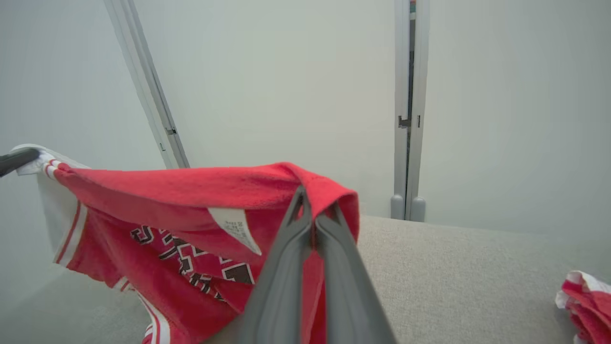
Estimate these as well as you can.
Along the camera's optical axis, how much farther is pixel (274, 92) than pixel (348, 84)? 11.2 centimeters.
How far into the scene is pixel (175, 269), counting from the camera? 25.8 centimeters.
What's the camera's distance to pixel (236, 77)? 85.8 centimeters.
